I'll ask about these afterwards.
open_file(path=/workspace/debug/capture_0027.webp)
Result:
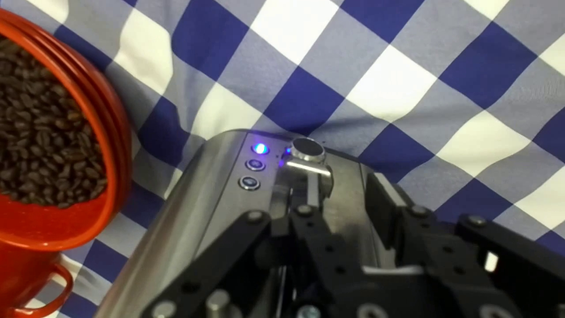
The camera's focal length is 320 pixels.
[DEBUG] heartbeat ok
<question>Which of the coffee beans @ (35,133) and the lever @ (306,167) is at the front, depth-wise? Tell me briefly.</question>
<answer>The lever is closer to the camera.</answer>
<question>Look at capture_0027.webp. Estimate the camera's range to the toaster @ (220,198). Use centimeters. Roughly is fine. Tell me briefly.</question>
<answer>Around 16 cm.</answer>
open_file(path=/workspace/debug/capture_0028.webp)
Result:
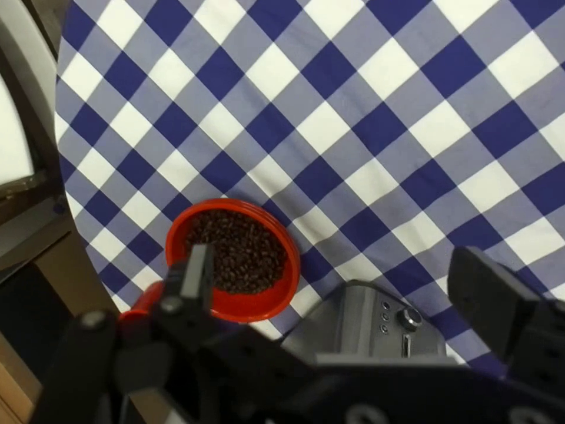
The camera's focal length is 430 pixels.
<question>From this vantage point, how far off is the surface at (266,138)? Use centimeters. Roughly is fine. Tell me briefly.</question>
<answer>It's roughly 50 cm from the lens.</answer>
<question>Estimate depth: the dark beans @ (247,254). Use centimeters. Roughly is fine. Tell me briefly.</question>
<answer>That's 53 cm.</answer>
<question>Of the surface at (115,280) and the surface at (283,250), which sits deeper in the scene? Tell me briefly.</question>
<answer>I think the surface at (115,280).</answer>
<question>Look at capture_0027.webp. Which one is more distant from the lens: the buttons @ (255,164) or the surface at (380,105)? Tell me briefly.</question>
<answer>Probably the surface at (380,105).</answer>
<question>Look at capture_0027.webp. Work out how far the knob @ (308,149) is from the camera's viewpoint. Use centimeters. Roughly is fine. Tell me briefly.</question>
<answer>Estimated at 19 cm.</answer>
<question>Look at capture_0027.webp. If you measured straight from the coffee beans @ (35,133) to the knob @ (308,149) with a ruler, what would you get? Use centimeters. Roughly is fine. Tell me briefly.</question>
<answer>roughly 20 cm</answer>
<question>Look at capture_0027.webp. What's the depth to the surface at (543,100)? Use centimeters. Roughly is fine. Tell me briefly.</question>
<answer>The depth is 22 cm.</answer>
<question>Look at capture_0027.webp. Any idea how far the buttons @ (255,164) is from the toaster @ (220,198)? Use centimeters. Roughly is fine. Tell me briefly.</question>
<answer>4 cm</answer>
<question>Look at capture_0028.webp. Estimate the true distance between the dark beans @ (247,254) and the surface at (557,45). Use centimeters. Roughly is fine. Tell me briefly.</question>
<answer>Somewhere around 37 cm.</answer>
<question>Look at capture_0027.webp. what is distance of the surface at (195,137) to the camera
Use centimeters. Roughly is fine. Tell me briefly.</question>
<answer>I'd say 26 cm.</answer>
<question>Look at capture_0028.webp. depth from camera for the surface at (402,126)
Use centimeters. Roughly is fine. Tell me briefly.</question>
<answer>46 cm.</answer>
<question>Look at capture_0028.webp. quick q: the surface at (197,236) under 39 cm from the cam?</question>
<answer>nope</answer>
